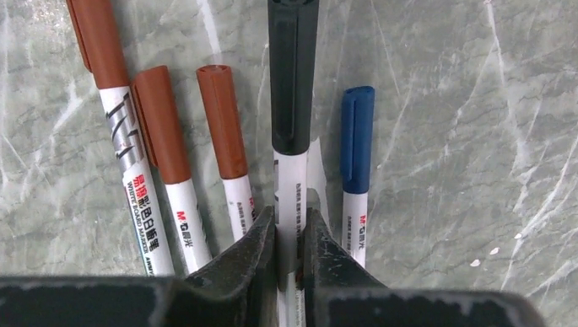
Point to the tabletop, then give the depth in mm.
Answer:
(502, 135), 153 mm

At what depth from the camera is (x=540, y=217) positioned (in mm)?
164

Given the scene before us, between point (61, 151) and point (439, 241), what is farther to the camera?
point (439, 241)

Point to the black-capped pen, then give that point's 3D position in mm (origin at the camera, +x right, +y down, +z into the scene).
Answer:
(294, 67), at (1, -24, 92)

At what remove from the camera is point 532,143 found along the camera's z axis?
15.4cm

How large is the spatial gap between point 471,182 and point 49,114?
6.77 inches

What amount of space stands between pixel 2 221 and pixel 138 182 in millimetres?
59

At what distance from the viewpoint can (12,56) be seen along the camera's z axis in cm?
13.3

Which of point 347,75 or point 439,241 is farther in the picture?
point 439,241

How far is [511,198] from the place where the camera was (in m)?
0.160

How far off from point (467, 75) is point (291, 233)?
0.097m

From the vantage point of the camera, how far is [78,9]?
0.123m

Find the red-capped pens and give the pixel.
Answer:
(162, 126)

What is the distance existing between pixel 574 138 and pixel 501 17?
0.066m

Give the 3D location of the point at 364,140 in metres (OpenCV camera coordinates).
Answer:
(0.029, -0.009, 0.139)

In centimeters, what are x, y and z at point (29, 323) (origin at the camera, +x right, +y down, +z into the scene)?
(-2.3, 1.4, 3.3)

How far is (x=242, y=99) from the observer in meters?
0.142

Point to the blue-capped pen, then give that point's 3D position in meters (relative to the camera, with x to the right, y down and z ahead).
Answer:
[357, 135], at (0.026, -0.011, 0.138)

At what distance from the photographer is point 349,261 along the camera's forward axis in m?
0.087

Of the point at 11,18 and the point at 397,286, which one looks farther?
the point at 11,18

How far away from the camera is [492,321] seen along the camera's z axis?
3.1 centimetres
